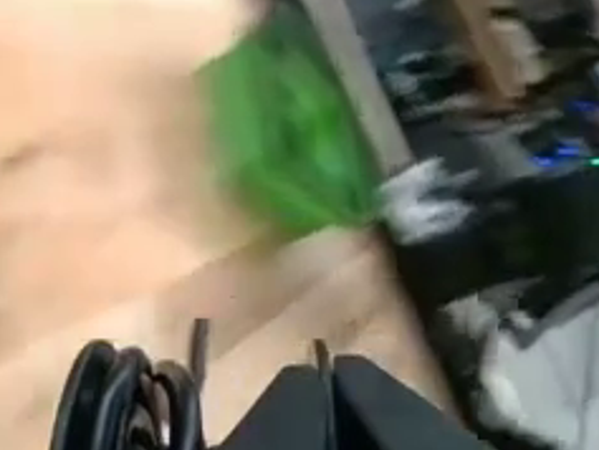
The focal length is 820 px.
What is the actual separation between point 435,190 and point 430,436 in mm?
643

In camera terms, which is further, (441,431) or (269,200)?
(269,200)

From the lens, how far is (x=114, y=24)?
0.442m

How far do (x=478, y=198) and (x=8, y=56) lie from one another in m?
0.421

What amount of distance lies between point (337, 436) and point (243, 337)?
1.146 ft

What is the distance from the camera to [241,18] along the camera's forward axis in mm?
620

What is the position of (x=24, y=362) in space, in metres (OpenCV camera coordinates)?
(-0.099, 0.050, 0.287)

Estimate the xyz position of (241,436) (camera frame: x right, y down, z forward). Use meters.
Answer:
(-0.006, 0.021, 0.079)

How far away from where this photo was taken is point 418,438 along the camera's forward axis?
0.079 meters

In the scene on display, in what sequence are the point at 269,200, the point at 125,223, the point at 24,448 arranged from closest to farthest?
the point at 24,448 < the point at 125,223 < the point at 269,200

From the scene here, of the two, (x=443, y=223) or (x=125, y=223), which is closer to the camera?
(x=125, y=223)

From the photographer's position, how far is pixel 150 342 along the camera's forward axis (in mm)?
358

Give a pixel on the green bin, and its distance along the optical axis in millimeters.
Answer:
(286, 122), 510 millimeters

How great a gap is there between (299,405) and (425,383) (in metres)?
0.600

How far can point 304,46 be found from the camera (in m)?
0.562

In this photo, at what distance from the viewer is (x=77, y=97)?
38.2cm

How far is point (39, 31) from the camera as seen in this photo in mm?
375

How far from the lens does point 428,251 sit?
2.210 ft
